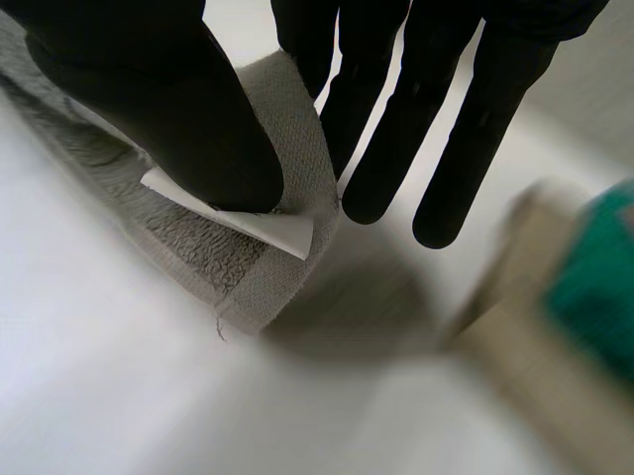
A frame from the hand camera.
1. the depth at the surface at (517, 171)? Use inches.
18.0in
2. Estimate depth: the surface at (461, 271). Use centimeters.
31.3cm
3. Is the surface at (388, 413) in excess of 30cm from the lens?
Nope
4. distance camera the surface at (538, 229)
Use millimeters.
284mm
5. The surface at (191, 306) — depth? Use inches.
9.1in
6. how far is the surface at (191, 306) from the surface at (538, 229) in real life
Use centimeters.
24.7cm
